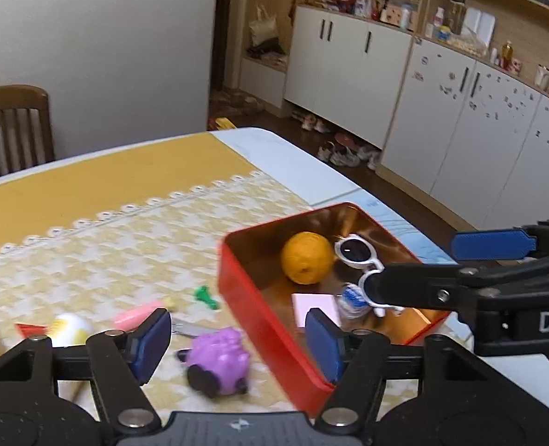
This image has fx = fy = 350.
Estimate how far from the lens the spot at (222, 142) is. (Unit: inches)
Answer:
24.7 in.
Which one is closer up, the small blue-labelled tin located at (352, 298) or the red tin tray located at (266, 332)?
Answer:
The red tin tray.
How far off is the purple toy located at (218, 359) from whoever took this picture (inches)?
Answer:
9.7 in.
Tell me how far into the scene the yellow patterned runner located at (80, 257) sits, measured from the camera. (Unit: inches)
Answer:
13.9 in.
